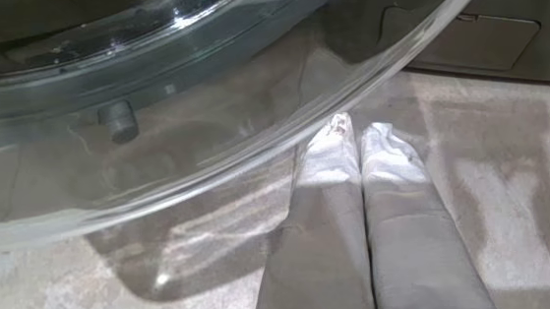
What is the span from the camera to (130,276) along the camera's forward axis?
76.7 cm

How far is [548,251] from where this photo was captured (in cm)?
76.0

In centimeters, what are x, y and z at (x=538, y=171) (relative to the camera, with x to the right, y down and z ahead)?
(32.8, 2.1, 79.6)

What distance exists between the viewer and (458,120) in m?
0.823

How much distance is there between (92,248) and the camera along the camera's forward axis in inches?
30.71

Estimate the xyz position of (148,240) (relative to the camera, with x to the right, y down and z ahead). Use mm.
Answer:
(-155, 104, 781)

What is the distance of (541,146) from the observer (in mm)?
807

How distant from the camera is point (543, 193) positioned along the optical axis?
785 mm

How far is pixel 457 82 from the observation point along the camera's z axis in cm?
84.1

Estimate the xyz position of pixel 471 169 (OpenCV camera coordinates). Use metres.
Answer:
(0.244, 0.019, 0.799)

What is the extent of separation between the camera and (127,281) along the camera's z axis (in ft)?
2.509

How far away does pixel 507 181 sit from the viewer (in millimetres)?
793
